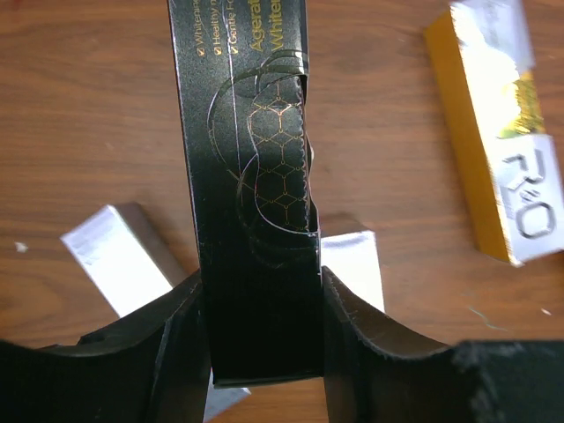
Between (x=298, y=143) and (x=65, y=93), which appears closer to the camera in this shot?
(x=298, y=143)

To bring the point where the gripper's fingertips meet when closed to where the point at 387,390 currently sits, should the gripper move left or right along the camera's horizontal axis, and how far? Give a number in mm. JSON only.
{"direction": "right", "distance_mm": 23}

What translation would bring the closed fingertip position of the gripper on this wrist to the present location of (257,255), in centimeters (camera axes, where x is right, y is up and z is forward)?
(-0.2, 1.1, -3.6)

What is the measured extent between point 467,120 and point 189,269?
240 millimetres

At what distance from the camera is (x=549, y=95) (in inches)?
10.67

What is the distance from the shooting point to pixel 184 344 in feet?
0.307

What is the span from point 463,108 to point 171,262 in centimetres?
24.6

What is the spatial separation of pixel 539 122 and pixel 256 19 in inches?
8.96

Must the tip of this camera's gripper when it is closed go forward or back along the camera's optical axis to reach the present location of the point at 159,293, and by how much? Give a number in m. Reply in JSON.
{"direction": "forward", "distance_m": 0.094}

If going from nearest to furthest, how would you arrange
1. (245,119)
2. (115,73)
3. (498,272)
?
1. (245,119)
2. (115,73)
3. (498,272)

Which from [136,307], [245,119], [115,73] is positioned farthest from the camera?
[115,73]

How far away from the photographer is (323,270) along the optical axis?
0.133 metres

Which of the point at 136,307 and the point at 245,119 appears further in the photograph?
the point at 136,307

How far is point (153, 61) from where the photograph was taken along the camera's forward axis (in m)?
0.262

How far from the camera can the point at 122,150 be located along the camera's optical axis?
0.269 m

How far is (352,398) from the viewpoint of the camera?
7.0 cm

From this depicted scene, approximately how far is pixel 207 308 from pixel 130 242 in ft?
0.483

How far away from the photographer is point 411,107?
0.886 feet

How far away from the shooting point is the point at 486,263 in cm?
28.5

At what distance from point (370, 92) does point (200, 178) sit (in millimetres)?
203

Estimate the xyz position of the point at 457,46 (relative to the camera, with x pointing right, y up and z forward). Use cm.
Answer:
(11.5, 11.4, 23.0)

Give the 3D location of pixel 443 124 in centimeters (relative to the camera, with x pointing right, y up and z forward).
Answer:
(12.4, 7.1, 27.2)

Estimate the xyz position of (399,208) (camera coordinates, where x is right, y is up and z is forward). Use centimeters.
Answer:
(9.1, 0.5, 27.8)

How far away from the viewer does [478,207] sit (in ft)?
0.873

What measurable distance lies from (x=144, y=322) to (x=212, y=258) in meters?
0.032

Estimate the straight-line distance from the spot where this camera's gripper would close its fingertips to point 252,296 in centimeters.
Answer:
3.5

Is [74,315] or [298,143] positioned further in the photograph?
[74,315]
